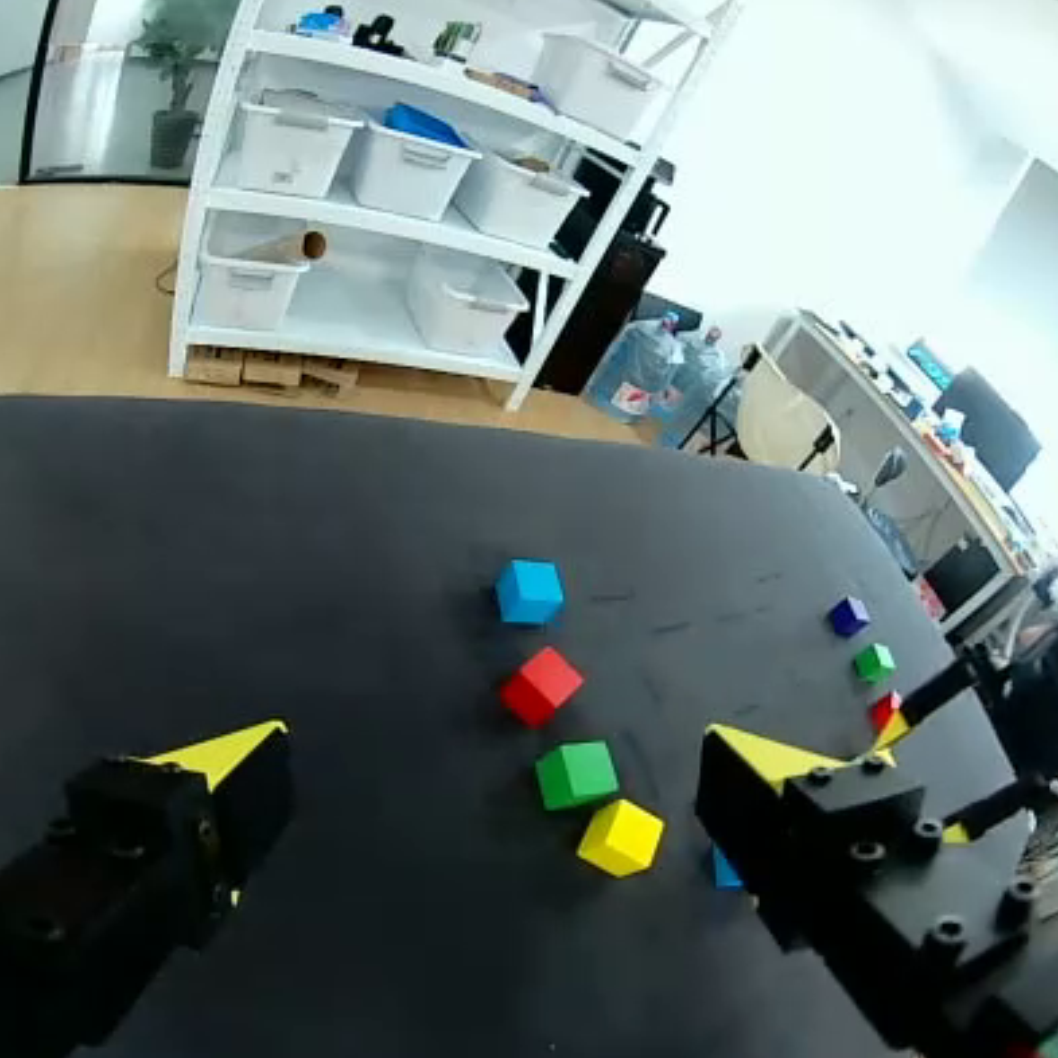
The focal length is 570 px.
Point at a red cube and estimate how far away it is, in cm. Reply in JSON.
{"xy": [542, 682], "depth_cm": 30.3}
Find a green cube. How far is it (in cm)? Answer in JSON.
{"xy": [580, 776], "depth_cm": 27.1}
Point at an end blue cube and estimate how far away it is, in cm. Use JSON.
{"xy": [849, 615], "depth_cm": 51.3}
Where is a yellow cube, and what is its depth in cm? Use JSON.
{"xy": [620, 838], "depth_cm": 25.3}
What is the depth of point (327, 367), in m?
1.596
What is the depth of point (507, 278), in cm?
170.1
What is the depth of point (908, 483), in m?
2.324
